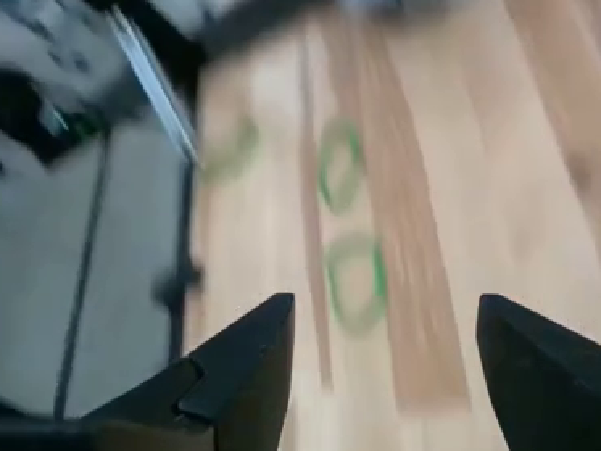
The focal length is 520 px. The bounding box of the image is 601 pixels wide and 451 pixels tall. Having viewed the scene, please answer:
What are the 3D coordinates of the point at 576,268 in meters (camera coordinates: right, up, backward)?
(0.155, -0.024, -0.282)

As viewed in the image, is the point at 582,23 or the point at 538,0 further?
the point at 538,0

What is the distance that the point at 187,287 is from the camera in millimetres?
473

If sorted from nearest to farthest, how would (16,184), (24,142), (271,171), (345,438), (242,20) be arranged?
(345,438), (271,171), (242,20), (24,142), (16,184)

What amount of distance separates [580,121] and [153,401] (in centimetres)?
32.6

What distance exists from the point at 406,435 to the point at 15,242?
2.812 m

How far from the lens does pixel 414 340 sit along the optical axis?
324mm

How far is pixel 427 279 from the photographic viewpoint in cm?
33.5

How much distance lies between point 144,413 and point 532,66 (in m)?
0.364

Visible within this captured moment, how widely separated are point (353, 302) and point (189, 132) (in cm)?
29.1

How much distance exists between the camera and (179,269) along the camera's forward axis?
0.490 m

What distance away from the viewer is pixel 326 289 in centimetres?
38.2

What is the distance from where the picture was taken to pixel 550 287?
286 mm

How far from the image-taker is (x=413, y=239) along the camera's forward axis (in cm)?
35.4

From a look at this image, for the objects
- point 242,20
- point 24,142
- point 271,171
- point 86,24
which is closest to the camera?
point 271,171

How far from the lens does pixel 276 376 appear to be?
0.290 feet

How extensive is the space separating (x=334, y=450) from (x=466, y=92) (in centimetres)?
26.4

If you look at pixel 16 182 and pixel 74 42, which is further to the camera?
pixel 74 42

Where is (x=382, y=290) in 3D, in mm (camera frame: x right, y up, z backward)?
(56, -44, -352)

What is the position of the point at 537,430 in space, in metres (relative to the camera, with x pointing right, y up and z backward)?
(0.037, -0.032, -0.078)

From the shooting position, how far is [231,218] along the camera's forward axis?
477 millimetres

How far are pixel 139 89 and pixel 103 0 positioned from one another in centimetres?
14.5

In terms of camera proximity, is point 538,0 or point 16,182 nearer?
point 538,0
